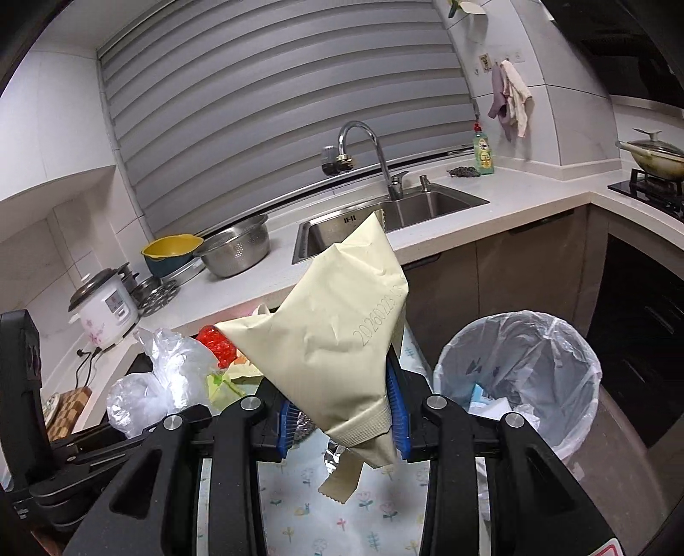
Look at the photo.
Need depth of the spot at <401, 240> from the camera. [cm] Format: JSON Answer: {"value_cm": 58.8}
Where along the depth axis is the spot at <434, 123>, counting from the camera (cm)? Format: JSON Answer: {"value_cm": 97.3}
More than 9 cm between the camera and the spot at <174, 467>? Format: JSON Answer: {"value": false}
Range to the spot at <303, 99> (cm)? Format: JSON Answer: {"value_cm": 87.1}
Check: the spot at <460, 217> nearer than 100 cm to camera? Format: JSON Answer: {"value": true}
